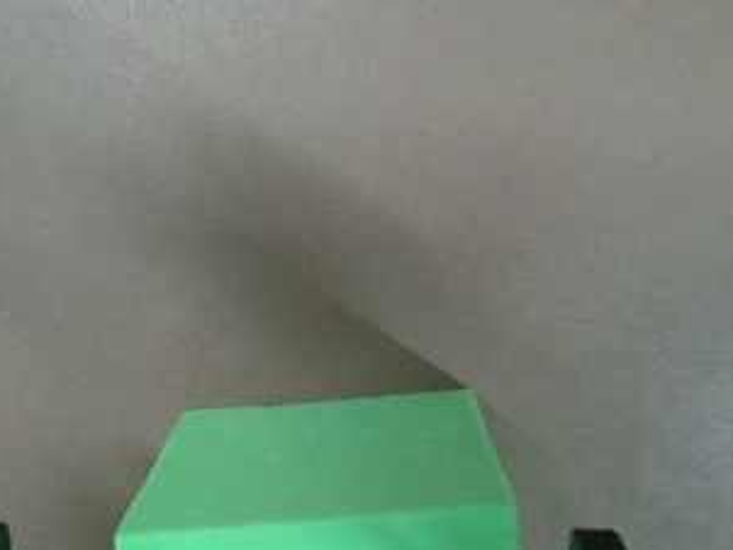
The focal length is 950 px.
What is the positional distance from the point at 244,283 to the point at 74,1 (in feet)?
0.219

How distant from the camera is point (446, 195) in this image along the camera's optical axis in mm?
195

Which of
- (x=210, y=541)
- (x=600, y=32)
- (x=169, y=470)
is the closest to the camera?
(x=210, y=541)

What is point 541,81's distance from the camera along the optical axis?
0.628ft

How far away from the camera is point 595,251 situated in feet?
0.650

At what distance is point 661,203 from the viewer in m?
0.197

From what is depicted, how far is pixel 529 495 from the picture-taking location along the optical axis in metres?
0.208

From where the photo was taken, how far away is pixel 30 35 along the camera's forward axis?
0.187 m

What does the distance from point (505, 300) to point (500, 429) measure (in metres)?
0.028

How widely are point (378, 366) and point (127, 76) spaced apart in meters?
0.079

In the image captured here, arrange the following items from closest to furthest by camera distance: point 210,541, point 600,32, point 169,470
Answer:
1. point 210,541
2. point 169,470
3. point 600,32

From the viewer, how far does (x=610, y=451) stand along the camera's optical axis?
206mm

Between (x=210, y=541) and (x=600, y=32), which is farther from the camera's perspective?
(x=600, y=32)

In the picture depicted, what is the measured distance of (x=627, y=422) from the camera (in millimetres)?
205

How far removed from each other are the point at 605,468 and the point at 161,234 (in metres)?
0.107

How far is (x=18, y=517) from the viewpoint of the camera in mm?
206

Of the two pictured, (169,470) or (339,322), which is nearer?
(169,470)

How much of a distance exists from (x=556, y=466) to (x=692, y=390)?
33 millimetres

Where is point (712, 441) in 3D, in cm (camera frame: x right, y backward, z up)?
(7.4, -20.7, -3.6)

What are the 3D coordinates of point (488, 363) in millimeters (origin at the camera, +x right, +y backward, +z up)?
(26, -202, -19)

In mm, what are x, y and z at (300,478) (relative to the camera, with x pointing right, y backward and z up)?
(-11, -162, -34)

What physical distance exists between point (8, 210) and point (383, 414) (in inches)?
3.45

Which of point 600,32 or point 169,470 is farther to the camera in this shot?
point 600,32
